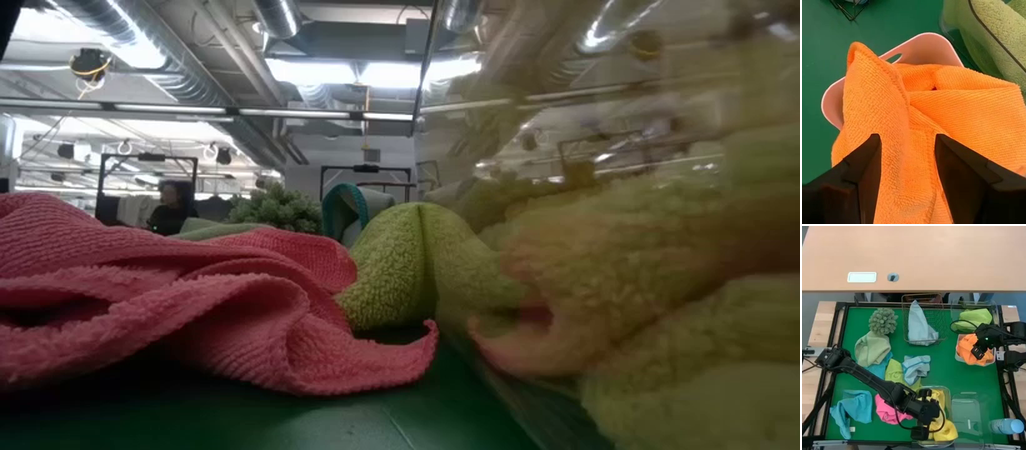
[request] Am I to the right of the white tray at x=924, y=50, meaning I should slide left?
[reply] No.
[request] Determine the left-right offset of the bunched orange towel at x=964, y=106 from the fingertips. In millimeters, please.
[reply] For the bunched orange towel at x=964, y=106: 51 mm right.
[request] how far do the fingers have to go forward to get to the bunched orange towel at x=964, y=106
In millimeters, please.
[reply] Roughly 62 mm.
[request] By how much should the gripper move forward to bring its tips level with the white tray at x=924, y=50? In millimeters, please.
[reply] That'd be 122 mm.
